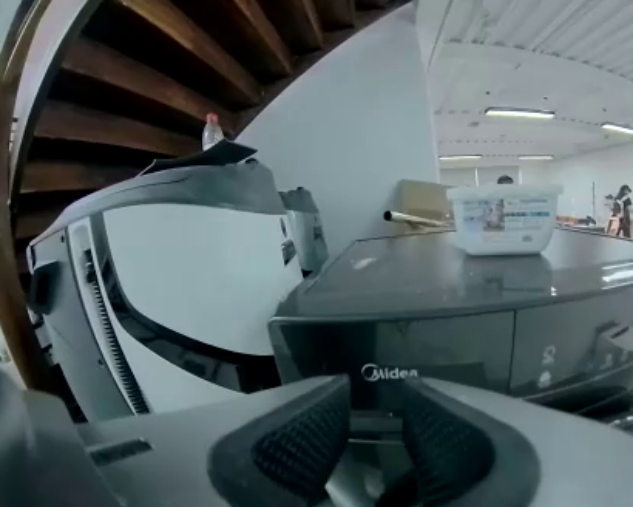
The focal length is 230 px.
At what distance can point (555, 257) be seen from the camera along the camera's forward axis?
0.202m

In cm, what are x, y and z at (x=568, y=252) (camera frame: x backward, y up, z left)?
(-20.2, 0.6, -34.3)

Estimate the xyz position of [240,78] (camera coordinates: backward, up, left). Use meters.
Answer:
(-1.250, 1.032, 0.505)

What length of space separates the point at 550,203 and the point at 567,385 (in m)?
0.231

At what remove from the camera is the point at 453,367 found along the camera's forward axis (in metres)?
0.149

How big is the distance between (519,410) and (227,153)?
0.666 m

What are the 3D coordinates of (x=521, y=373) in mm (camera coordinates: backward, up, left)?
(-127, -100, -161)

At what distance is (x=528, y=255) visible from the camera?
23.3cm

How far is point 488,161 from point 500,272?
543.7 cm

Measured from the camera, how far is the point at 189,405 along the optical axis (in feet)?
1.285

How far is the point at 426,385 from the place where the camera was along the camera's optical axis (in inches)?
3.31

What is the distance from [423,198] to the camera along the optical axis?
1304 mm

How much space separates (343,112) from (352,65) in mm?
358

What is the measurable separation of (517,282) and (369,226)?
1437 millimetres

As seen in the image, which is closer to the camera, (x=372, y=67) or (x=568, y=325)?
(x=568, y=325)

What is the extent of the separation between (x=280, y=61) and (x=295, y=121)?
0.405 m

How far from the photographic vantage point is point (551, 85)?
5.674ft

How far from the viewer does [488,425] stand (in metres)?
0.048

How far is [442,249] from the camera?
0.360m

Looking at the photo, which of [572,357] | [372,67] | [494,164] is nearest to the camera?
[572,357]

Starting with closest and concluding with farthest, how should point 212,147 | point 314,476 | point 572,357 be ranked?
point 314,476
point 572,357
point 212,147

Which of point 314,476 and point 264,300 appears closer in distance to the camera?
point 314,476

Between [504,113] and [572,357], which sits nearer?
[572,357]
